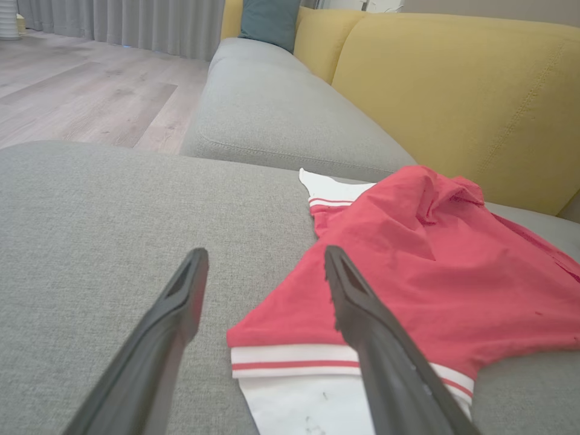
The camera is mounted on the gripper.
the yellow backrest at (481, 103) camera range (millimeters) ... 654
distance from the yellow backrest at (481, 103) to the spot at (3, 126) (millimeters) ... 1608
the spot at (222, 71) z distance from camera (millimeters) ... 1110
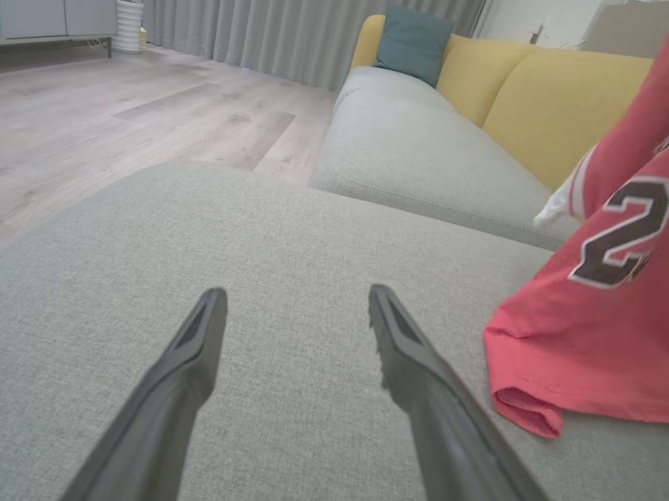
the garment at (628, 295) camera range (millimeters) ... 284
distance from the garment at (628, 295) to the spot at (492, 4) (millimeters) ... 3455
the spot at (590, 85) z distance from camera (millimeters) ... 978
